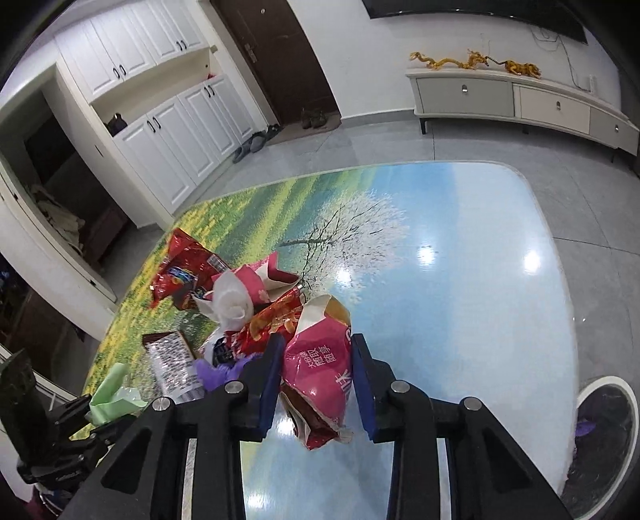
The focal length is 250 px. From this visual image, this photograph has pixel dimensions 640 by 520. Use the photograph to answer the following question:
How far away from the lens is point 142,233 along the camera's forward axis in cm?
217.0

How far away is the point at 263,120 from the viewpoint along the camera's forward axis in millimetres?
2214

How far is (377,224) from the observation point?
0.212 meters

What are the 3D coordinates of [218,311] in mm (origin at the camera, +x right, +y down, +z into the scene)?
(-66, 22, 156)

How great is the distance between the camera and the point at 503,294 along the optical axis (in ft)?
0.423

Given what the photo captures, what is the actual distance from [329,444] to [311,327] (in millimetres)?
77

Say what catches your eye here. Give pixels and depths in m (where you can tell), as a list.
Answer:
- round bin (604, 436)
- pink snack bag (320, 360): 0.101 m

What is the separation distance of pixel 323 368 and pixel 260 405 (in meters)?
0.035

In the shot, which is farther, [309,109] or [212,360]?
[309,109]

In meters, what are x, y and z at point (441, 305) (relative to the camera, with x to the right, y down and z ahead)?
(0.082, 0.017, 0.146)

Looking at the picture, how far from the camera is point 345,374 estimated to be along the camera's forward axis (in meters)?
0.101

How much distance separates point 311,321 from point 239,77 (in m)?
2.796

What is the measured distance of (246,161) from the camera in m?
2.035

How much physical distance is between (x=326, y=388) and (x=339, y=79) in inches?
76.29

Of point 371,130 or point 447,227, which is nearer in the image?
point 447,227

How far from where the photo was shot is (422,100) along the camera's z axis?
3.417ft

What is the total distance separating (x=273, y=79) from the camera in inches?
76.66

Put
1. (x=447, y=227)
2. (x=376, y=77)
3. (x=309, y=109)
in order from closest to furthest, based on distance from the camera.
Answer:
(x=447, y=227)
(x=376, y=77)
(x=309, y=109)
